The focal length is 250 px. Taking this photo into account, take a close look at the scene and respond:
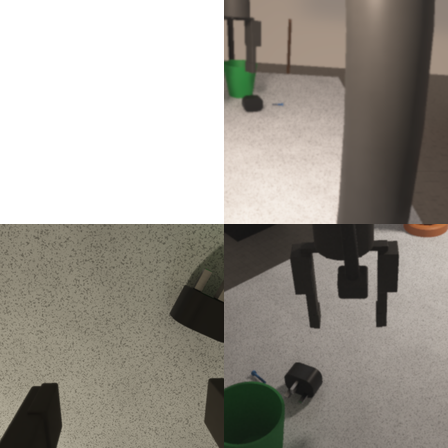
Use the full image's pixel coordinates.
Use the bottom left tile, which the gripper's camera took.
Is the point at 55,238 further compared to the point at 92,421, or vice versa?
the point at 92,421

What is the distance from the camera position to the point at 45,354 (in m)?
0.223

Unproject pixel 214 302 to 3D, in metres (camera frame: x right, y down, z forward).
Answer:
(0.070, -0.023, 0.172)

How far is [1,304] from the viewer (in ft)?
0.684

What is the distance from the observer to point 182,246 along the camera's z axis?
19.4cm

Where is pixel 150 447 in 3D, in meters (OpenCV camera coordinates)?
(0.039, 0.115, 0.257)

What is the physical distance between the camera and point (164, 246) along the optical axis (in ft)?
0.636

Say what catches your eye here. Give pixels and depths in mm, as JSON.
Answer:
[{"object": "charger", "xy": [207, 309], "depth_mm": 174}]

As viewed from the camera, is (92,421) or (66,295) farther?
(92,421)

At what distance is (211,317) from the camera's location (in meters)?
0.176

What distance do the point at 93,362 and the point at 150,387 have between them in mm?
59

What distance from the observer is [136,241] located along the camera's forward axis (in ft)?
0.631

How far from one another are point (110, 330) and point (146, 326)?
3.2 cm

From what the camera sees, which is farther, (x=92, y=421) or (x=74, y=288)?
(x=92, y=421)

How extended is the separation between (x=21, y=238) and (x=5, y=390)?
0.137m

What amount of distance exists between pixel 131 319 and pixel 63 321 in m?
0.058

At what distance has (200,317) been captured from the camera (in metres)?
0.176

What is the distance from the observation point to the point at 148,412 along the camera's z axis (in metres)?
0.243
